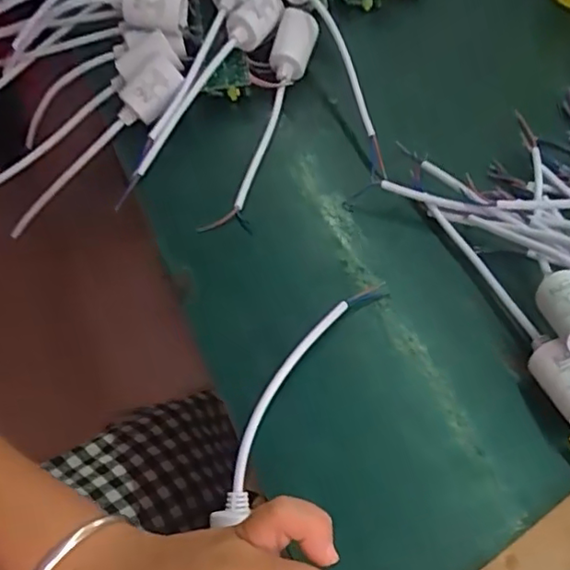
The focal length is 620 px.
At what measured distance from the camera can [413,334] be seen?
1.191ft

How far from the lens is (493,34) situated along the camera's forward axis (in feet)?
1.997

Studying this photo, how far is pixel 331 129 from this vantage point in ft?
1.618

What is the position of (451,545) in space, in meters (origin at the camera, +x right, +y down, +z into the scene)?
(0.081, 0.127, 0.275)

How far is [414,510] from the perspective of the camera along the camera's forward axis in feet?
0.939

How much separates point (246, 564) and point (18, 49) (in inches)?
20.89

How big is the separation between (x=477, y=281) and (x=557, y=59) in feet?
1.106

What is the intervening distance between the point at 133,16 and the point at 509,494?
0.457 meters

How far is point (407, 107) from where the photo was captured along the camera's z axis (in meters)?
0.648

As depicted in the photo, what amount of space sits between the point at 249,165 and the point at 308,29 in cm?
13.1

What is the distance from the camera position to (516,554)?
270 millimetres

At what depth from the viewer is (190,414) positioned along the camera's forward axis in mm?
583

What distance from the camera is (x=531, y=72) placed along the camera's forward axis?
0.626 metres

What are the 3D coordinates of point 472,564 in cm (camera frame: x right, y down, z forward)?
(9.0, 13.4, 26.9)

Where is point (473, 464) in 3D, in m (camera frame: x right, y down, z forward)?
(0.100, 0.095, 0.305)

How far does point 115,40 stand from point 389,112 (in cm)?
25.9

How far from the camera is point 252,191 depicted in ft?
1.471

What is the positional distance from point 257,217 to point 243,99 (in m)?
0.124

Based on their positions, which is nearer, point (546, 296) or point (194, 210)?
point (546, 296)
